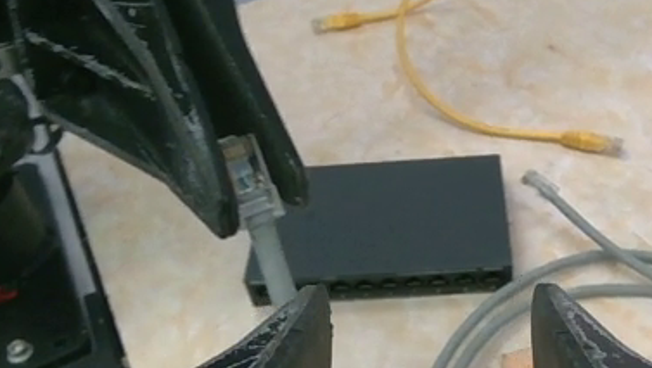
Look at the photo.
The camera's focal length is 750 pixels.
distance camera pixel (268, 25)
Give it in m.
Close to 0.721 meters.

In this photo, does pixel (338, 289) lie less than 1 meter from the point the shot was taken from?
Yes

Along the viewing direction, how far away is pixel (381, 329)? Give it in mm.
437 millimeters, roughly.

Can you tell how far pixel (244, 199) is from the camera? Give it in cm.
It's 18.1 centimeters away.

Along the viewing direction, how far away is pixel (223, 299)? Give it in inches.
I'd estimate 18.8 inches.

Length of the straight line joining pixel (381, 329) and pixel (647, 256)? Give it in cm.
I get 16.9 centimeters.

